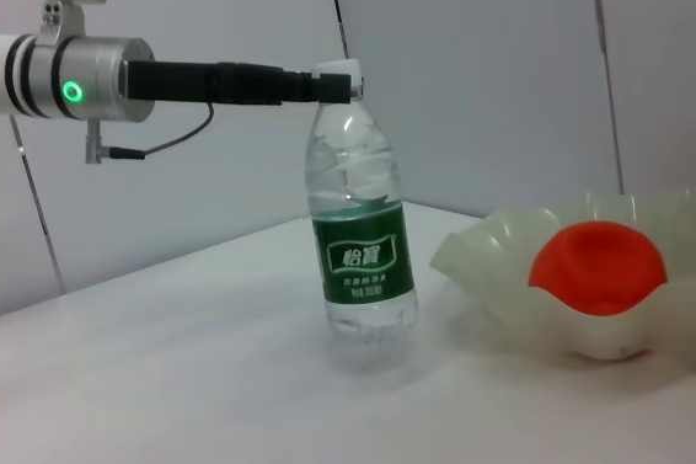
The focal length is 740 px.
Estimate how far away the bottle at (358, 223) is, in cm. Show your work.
Real size ~ 18.2 cm
Edge pixels: (333, 61), (377, 343)
Size in pixels = sqrt((377 - 333)**2 + (343 - 61)**2) = 285 px
Depth = focal length * real size / size in pixels = 740 * 18.2 / 285 = 47.3 cm
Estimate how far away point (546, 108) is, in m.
0.664
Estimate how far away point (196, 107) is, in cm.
88.8
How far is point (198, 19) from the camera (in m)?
0.867
